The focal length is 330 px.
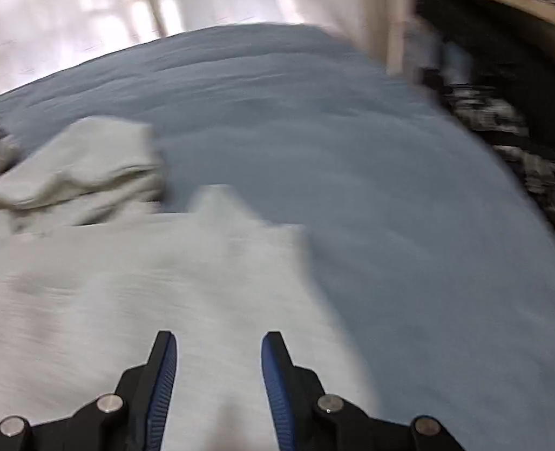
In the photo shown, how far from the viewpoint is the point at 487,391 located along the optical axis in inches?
7.69

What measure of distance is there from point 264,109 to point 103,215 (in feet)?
0.994

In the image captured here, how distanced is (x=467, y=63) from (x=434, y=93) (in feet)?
0.589

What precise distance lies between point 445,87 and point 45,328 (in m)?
1.065

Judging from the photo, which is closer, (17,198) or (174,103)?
(17,198)

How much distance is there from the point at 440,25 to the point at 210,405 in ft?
3.289

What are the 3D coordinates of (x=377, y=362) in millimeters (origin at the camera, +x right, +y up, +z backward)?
(78, -99, -225)

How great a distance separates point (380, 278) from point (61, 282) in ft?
0.939

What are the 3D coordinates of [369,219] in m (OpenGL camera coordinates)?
(0.094, 0.008, -0.332)

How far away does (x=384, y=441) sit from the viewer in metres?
0.067

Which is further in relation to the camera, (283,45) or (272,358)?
(283,45)

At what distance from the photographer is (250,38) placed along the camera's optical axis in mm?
837

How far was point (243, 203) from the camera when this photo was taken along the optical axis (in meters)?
0.357

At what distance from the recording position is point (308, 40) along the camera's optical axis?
0.800 metres

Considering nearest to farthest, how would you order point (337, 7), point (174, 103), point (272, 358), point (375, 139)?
point (272, 358), point (375, 139), point (174, 103), point (337, 7)

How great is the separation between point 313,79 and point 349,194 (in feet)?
1.110

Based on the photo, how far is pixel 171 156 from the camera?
0.435 meters

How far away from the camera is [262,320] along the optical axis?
0.753 feet

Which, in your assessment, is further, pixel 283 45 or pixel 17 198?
pixel 283 45

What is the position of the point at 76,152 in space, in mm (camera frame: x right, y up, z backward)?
(-270, 108, -386)

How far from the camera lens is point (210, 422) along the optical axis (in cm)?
17.7

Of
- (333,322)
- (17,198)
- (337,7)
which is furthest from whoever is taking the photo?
(337,7)

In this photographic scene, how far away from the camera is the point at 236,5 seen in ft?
3.245
